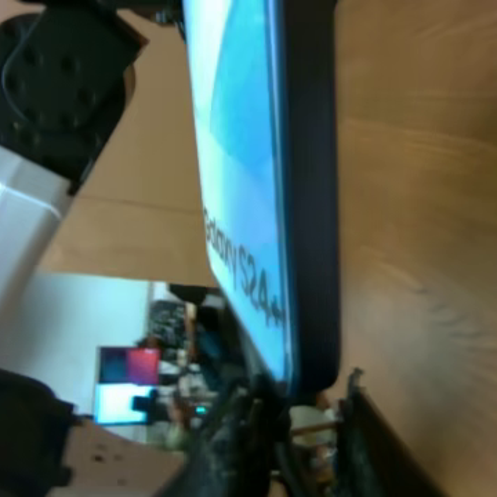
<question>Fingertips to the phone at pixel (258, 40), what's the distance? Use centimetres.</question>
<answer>Approximately 7.4 cm.</answer>
